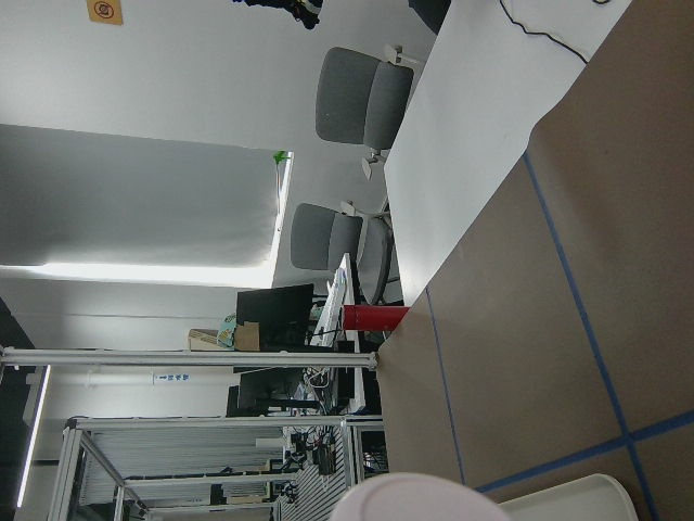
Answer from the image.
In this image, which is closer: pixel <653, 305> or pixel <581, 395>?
Pixel <653, 305>
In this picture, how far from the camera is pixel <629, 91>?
Approx. 53 cm
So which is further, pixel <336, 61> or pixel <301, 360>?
Pixel <336, 61>
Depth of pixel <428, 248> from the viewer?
Approx. 132 cm
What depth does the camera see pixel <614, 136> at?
Approx. 55 cm
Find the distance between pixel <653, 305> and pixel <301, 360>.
Approx. 93 cm
